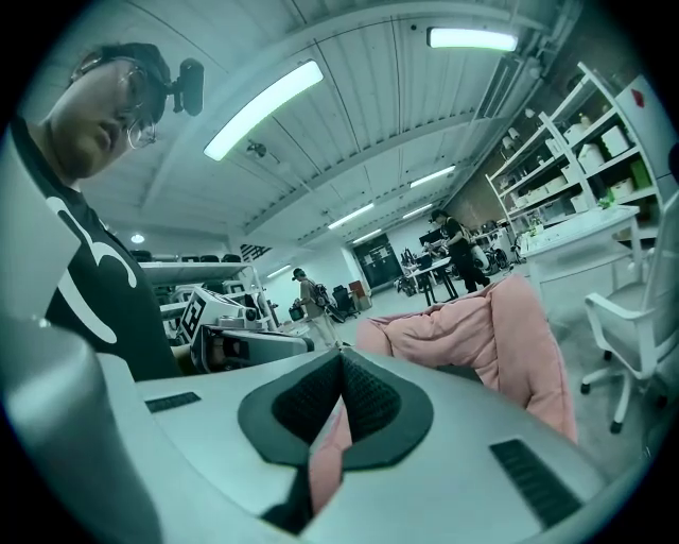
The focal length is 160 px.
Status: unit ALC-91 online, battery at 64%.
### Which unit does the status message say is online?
The unit online is ALC-91.

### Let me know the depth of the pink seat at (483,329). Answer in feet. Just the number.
1.2

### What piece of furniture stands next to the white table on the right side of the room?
A white office chair

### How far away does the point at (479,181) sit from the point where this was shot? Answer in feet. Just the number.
11.1

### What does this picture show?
A fisheye view from a gripper in a workshop-like room, with a person in glasses at the left, a pink padded item in front, and shelves, a white office chair and other people in the background.

